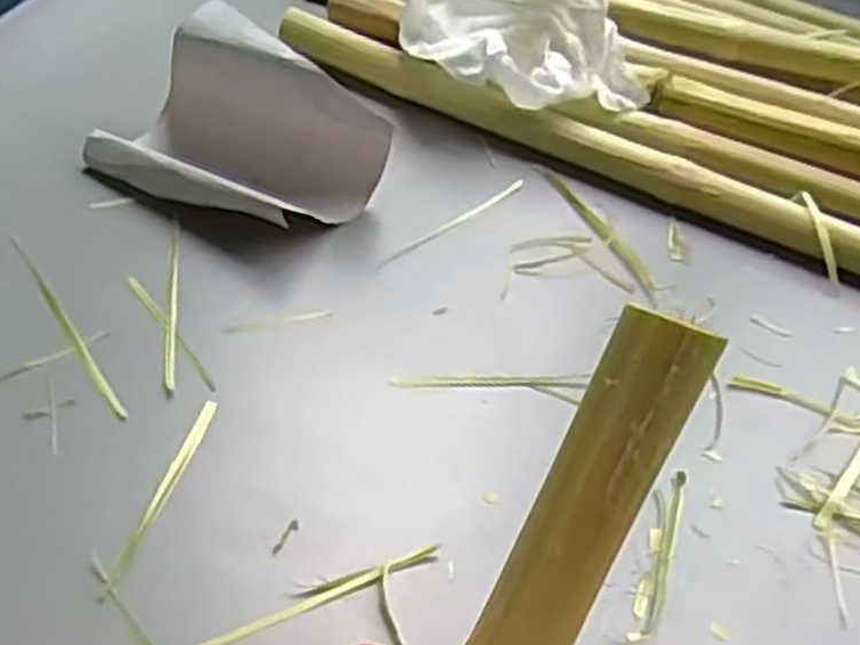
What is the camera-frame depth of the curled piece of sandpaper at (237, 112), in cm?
40.2
